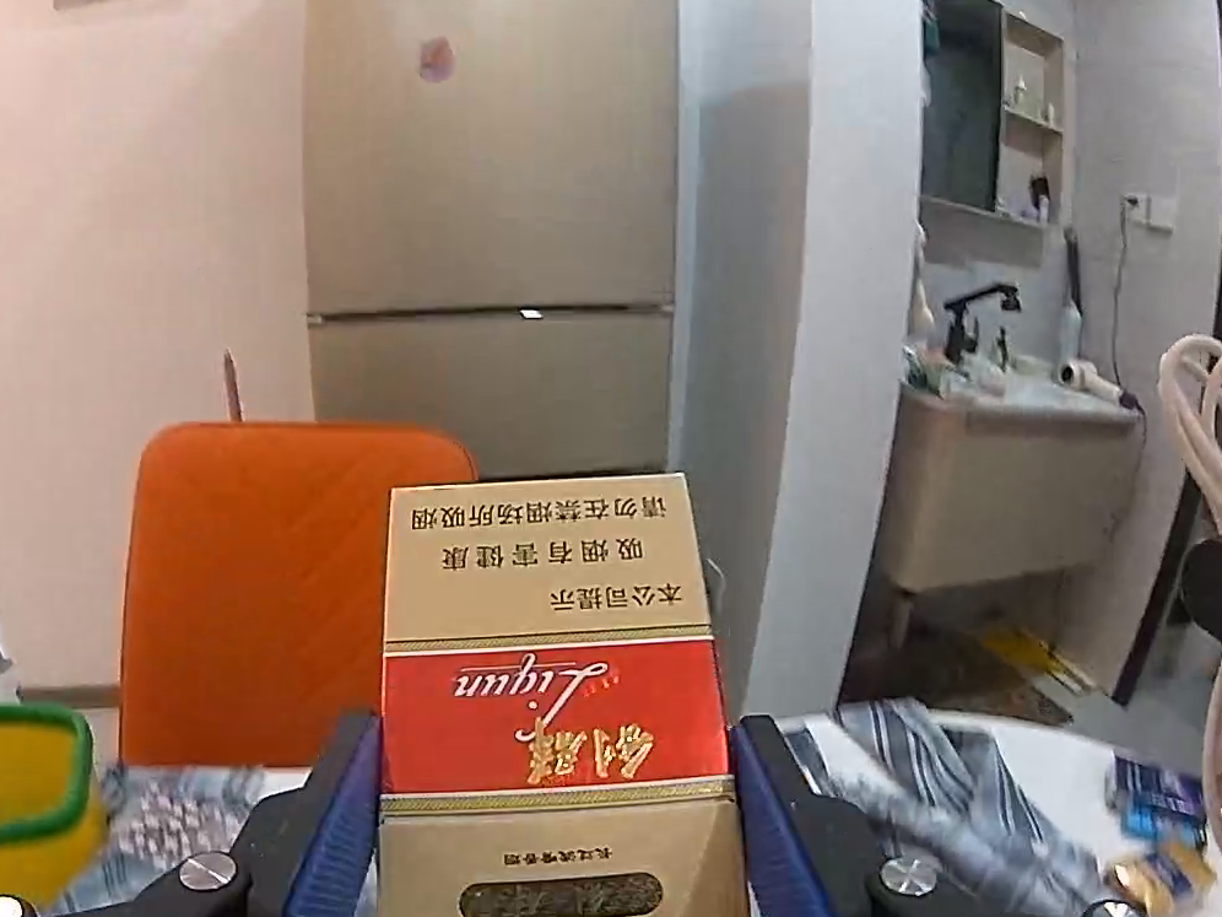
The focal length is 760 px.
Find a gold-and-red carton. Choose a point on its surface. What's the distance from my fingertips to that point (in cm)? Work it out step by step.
Where the fingertips would meet: at (548, 730), depth ≈ 13.1 cm
Gold-and-red carton: at (556, 836), depth ≈ 10.5 cm
Forward = object depth - fingertip depth = 10.5 - 13.1 = -2.6 cm
Right of the fingertips ≈ 0.1 cm
Down from the fingertips ≈ 1.0 cm
Total distance = sqrt(forward^2 + right^2 + down^2) = sqrt((-2.6)^2 + 0.1^2 + 1.0^2) = 2.8 cm
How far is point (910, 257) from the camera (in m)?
1.16
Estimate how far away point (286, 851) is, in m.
0.08
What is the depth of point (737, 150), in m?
1.28
